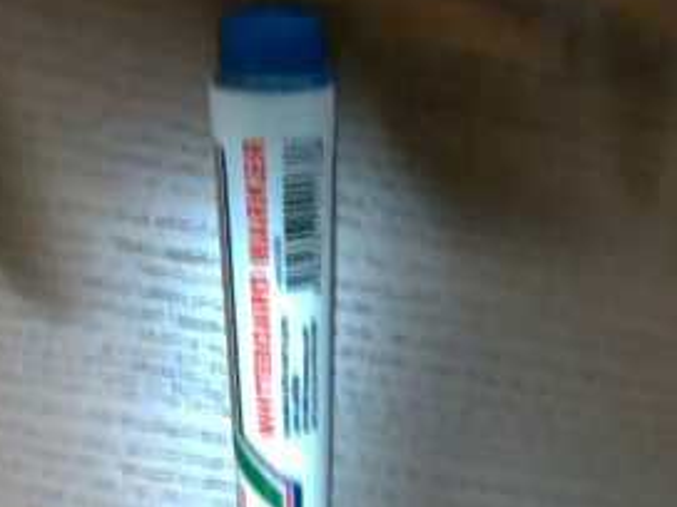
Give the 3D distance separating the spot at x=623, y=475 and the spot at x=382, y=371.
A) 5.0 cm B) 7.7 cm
A) 5.0 cm

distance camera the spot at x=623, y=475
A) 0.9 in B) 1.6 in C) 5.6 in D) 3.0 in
C) 5.6 in

